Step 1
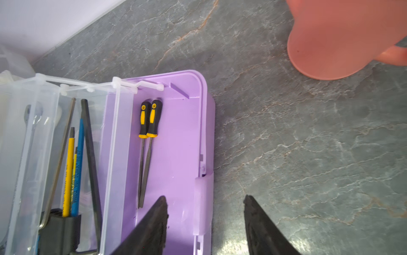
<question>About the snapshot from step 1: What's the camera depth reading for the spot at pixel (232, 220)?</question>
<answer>20.2 centimeters</answer>
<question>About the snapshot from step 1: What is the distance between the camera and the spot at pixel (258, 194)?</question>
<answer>19.6 centimeters</answer>
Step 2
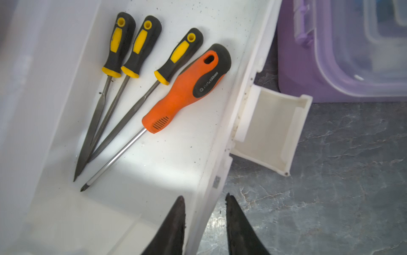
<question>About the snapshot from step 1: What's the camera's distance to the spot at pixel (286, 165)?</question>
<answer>18.9 centimeters</answer>
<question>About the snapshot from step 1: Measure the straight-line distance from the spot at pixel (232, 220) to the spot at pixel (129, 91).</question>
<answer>22.2 centimeters</answer>
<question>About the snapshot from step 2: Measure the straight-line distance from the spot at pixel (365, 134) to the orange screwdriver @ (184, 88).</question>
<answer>19.0 centimeters</answer>
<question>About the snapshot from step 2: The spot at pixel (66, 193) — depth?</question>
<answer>15.7 centimeters</answer>
